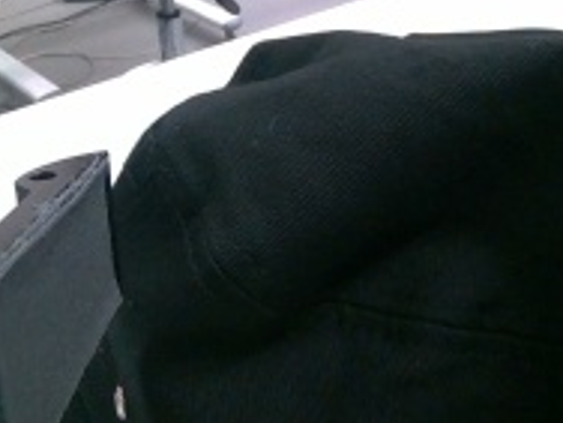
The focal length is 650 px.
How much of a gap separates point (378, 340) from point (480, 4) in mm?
494

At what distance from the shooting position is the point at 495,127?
4.72 inches

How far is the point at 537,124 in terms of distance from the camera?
0.110 meters

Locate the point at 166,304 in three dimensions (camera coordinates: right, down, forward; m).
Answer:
(-0.024, 0.019, 0.141)

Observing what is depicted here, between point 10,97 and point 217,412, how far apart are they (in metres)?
1.636

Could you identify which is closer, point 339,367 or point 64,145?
point 339,367

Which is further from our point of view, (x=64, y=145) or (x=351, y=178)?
(x=64, y=145)

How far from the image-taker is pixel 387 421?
13.9cm

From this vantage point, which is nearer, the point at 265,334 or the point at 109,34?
the point at 265,334

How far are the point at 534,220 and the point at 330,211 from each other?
41 millimetres

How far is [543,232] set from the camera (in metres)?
0.114

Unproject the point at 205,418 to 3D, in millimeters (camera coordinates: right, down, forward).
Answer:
(-17, 45, 147)

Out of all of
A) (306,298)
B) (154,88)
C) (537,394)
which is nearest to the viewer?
(537,394)

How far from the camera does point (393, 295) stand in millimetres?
137

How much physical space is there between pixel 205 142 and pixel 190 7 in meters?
1.840

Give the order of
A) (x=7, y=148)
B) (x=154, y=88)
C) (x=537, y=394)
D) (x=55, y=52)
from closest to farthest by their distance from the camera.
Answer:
(x=537, y=394) < (x=7, y=148) < (x=154, y=88) < (x=55, y=52)

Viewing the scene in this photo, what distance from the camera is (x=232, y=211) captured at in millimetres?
142

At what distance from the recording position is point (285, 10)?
6.680 ft

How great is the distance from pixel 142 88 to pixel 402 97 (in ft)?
1.128

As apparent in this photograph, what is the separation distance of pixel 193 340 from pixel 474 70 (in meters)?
0.083

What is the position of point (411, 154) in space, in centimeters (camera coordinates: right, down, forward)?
(2.7, -1.2, 13.2)

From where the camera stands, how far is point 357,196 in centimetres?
13.5

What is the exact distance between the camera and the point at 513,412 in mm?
131
